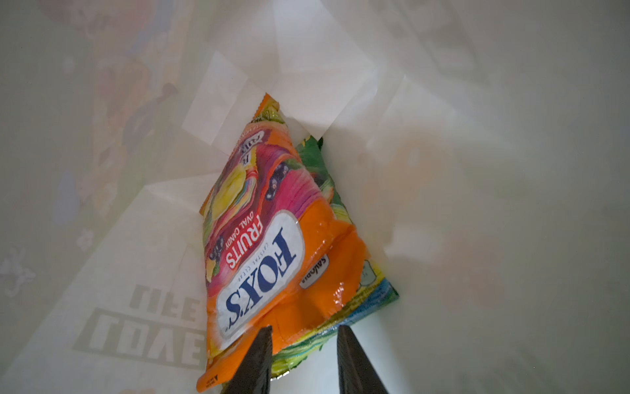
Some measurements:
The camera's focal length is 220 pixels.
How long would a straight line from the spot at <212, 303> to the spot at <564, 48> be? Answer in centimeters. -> The spot at <564, 48> lies at a distance from the spot at <212, 303> of about 25.4 centimeters.
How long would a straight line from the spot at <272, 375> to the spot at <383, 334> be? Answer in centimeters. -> The spot at <383, 334> lies at a distance from the spot at <272, 375> of about 8.5 centimeters.
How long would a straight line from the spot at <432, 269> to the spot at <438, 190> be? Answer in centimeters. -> The spot at <438, 190> lies at a distance from the spot at <432, 269> of about 4.8 centimeters.
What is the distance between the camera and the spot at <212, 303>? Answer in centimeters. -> From the lens, the spot at <212, 303> is about 16.1 centimeters away.
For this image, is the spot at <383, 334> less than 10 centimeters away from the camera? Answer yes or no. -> no
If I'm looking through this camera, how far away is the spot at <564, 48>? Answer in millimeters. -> The z-distance from the camera to the spot at <564, 48> is 126 millimeters.
